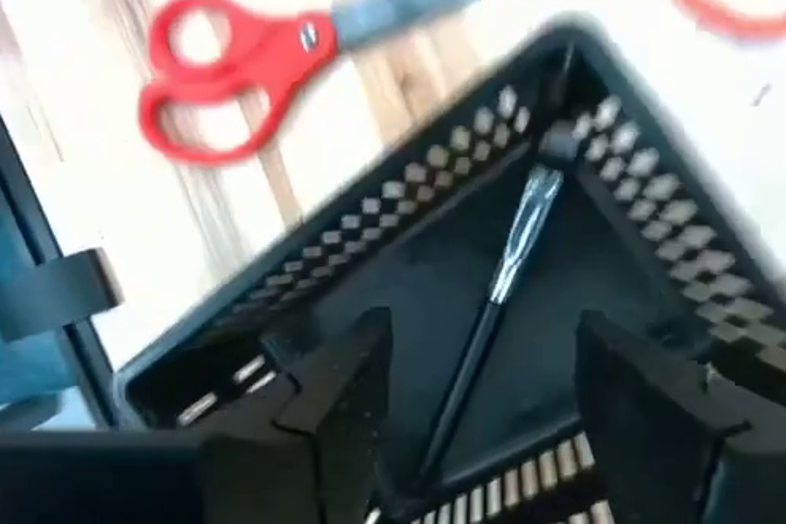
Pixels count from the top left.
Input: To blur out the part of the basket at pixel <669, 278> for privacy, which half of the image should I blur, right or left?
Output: Right
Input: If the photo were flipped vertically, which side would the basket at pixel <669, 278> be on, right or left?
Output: Right
